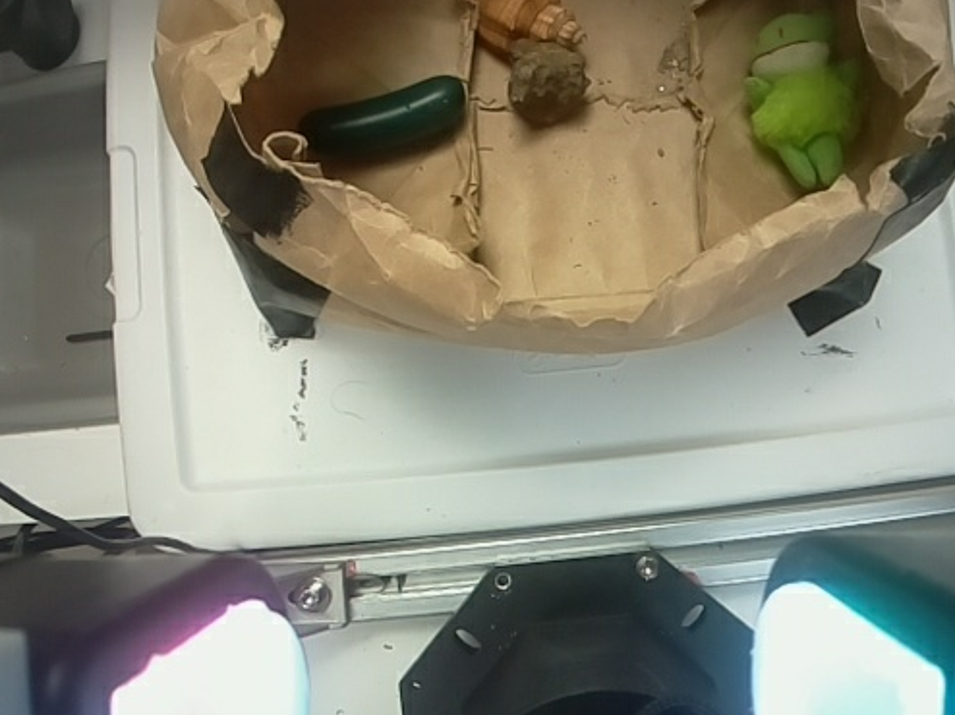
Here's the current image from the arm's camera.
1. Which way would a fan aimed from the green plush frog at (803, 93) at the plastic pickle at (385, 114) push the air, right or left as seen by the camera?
Left.
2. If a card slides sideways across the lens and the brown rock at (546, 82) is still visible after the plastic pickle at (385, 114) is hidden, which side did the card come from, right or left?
Left.
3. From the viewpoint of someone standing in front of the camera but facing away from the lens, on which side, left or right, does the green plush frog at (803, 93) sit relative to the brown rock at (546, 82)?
Right.
